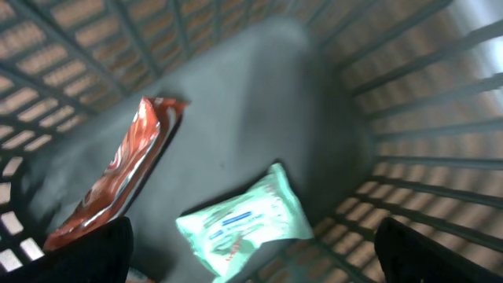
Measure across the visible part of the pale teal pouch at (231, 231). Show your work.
Physical size ≈ 12.0 cm
Edges: (193, 251), (296, 198)
Size in the image = √((296 − 193)² + (251 − 198)²) = 116 px
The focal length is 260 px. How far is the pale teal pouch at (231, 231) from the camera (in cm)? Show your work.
Distance = focal length × physical size ÷ size in the image = 260 × 12.0 ÷ 116 = 26.9 cm
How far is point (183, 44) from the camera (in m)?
0.237
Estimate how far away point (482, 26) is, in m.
0.165
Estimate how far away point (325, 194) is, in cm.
30.7
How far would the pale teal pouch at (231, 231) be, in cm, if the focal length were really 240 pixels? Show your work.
Distance = focal length × physical size ÷ size in the image = 240 × 12.0 ÷ 116 = 24.8 cm
